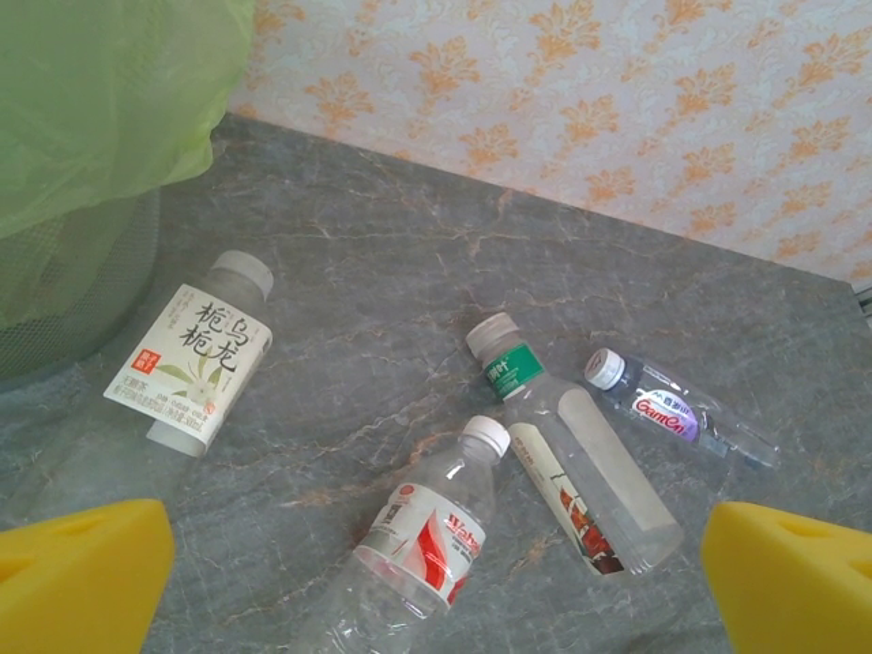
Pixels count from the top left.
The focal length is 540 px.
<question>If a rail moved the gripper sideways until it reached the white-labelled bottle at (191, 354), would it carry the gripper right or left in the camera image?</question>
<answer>left</answer>
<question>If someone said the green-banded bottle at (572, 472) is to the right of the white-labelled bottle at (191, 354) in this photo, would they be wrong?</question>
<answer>no</answer>
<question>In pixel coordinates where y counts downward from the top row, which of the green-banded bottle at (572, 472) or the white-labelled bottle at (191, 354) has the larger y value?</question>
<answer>the green-banded bottle</answer>
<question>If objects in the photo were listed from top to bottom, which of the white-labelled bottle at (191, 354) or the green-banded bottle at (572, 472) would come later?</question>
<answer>the green-banded bottle</answer>
